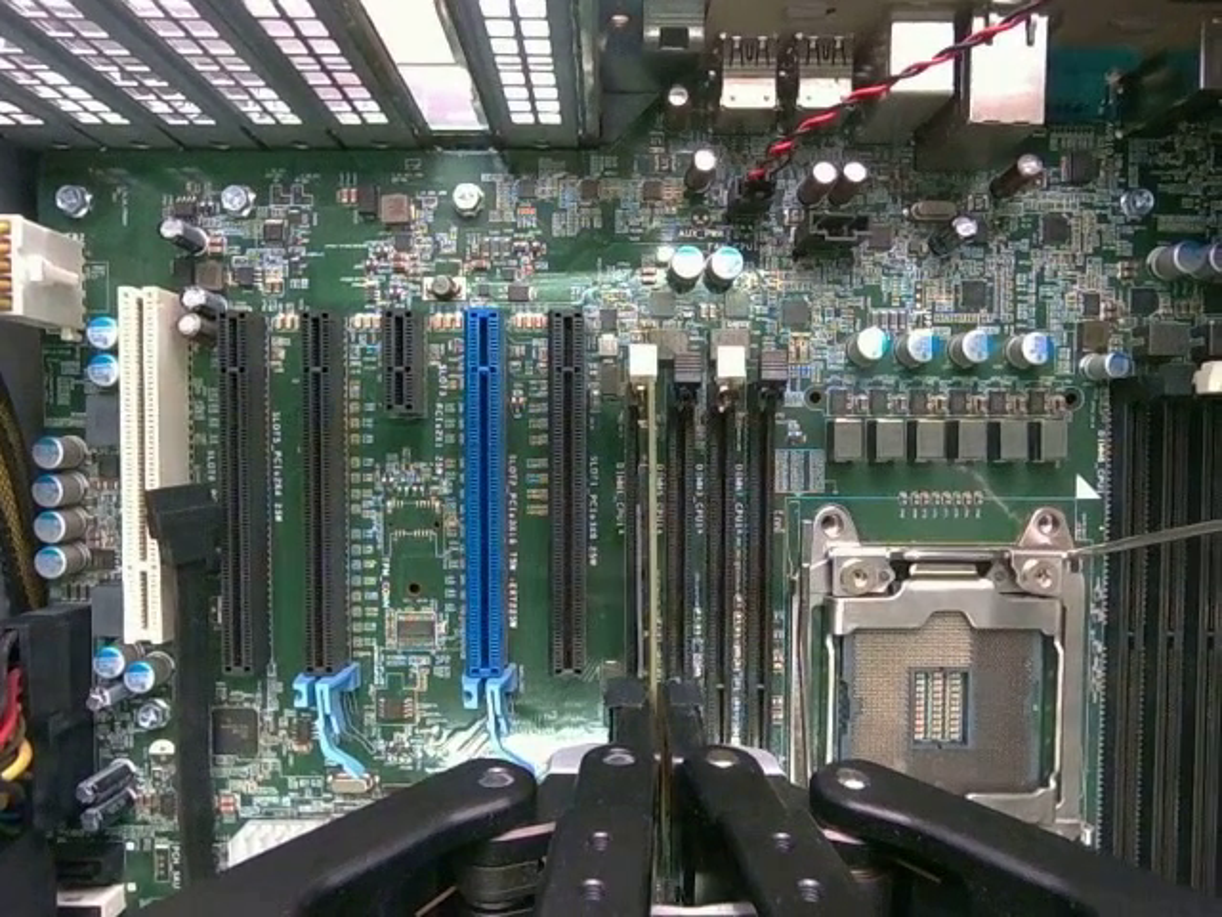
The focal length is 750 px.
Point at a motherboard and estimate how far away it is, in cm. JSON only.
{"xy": [541, 428], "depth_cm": 19.3}
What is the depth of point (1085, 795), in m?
0.195
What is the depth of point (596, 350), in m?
0.192
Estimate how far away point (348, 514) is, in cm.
19.3
